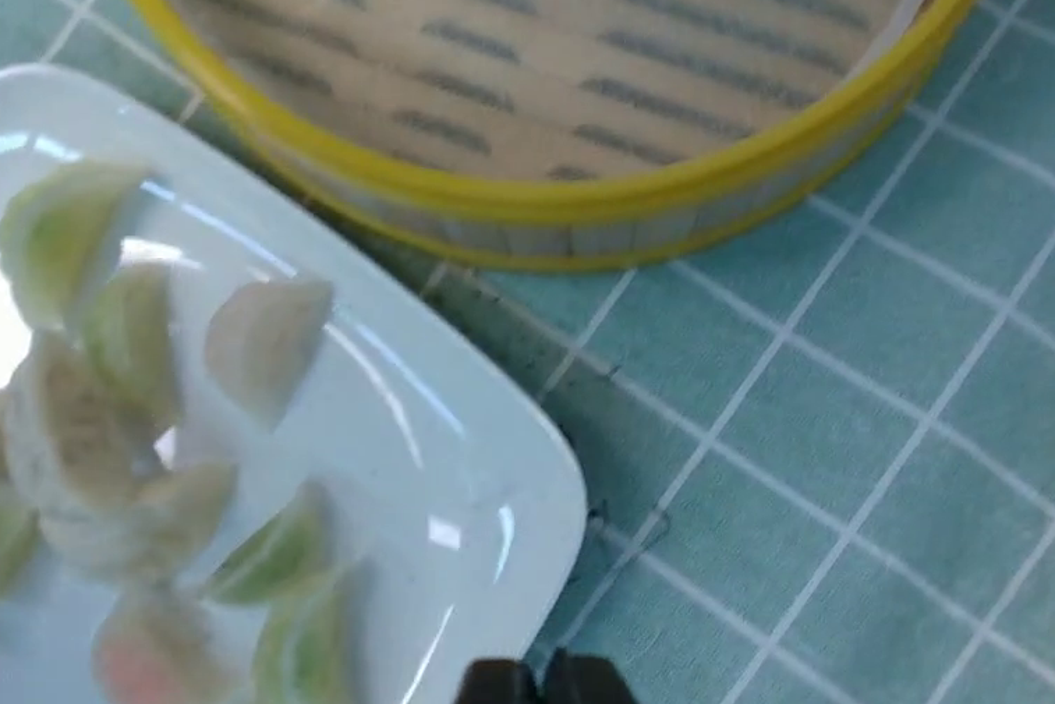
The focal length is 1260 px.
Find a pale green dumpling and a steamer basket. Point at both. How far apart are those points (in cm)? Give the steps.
Pale green dumpling: pixel (57, 219), depth ~ 37.5 cm
Steamer basket: pixel (429, 195), depth ~ 31.8 cm
Gap in the image plane ~ 11.3 cm
Depth gap = 37.5 - 31.8 = 5.7 cm
Distance = sqrt(gap in the image plane**2 + depth gap**2) = sqrt(11.3**2 + 5.7**2) = 12.7 cm
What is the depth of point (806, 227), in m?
0.38
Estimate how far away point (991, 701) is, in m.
0.36
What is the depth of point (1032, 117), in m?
0.38
